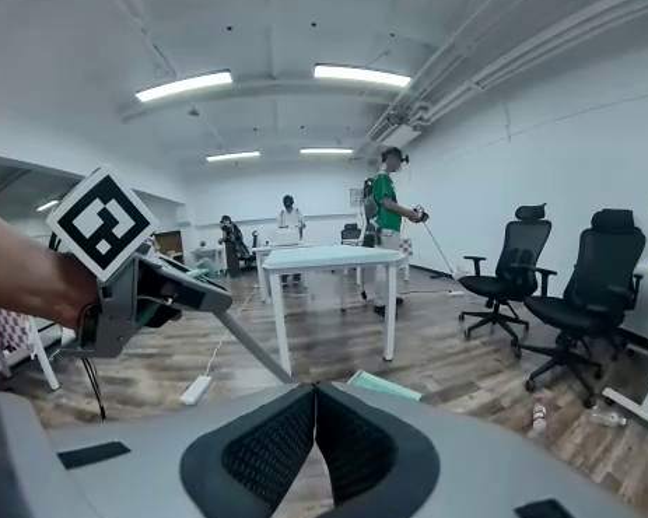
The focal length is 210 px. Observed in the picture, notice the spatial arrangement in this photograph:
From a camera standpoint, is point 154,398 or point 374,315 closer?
point 154,398

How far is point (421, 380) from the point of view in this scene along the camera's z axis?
3.591ft

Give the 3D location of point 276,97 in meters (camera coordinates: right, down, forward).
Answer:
(-0.782, -2.775, 3.125)

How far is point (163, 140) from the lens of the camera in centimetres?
371.3

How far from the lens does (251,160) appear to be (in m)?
5.433

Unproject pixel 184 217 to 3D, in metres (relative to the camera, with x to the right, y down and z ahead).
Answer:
(-3.898, -1.224, 5.246)

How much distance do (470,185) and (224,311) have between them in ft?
12.775

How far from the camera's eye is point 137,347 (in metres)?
1.516

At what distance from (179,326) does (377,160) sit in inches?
253.75

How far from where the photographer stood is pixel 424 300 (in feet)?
8.323

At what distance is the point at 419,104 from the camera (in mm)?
3057

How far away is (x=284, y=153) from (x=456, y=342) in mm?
5757

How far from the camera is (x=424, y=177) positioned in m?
4.092

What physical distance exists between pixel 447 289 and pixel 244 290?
3357mm

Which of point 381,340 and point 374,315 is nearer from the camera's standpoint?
point 381,340

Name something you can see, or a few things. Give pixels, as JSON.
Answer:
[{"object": "dustpan", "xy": [386, 387]}]

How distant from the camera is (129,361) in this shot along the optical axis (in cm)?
127.7

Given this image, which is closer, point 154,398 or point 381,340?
point 154,398
